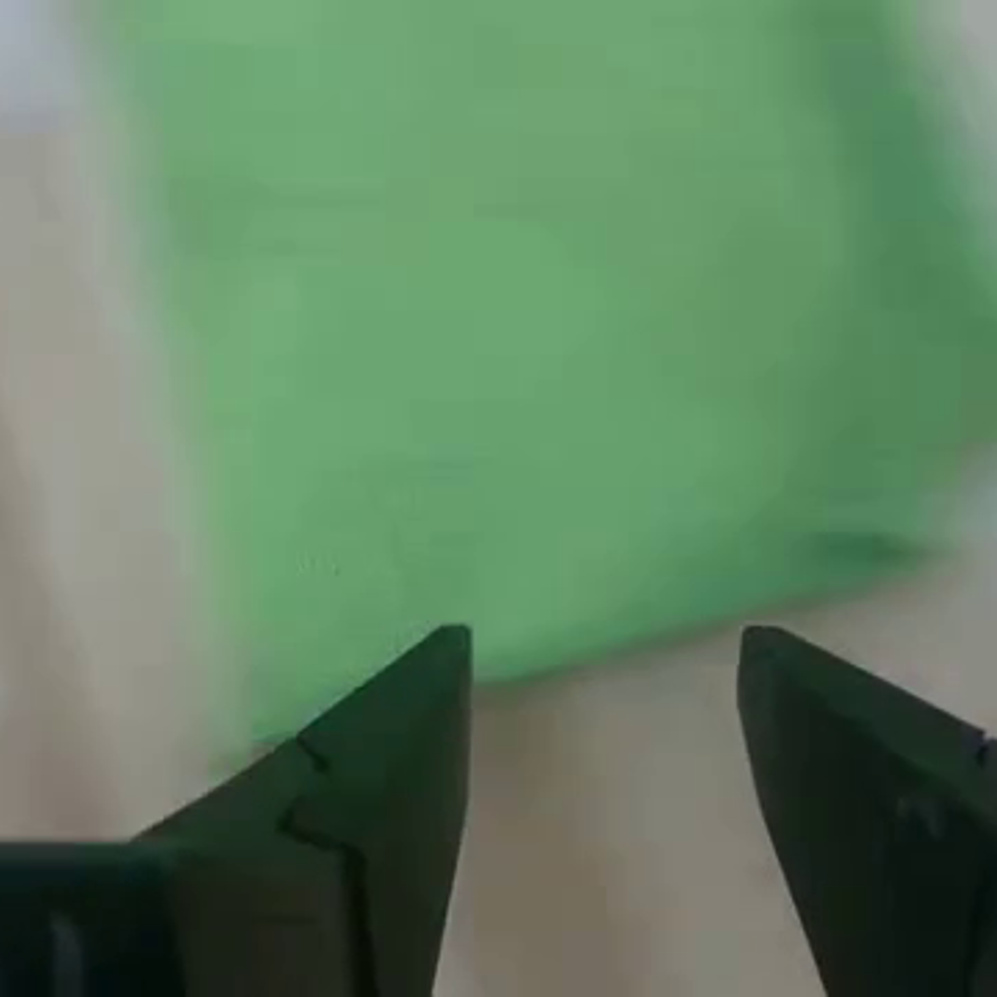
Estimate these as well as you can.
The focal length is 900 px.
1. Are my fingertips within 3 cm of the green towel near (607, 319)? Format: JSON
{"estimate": false}
